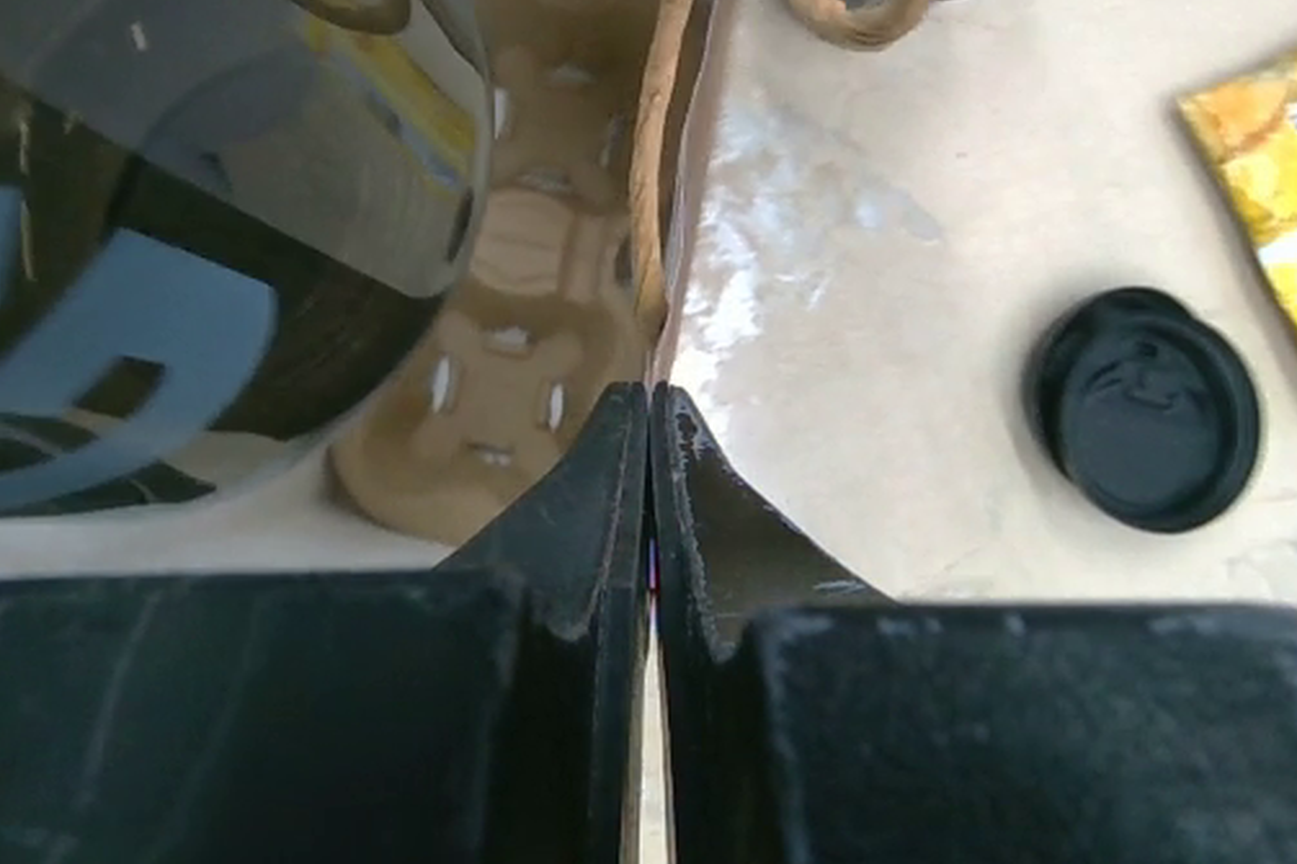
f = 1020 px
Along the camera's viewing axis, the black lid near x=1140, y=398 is 43 centimeters out.
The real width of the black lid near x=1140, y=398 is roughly 10 centimeters.
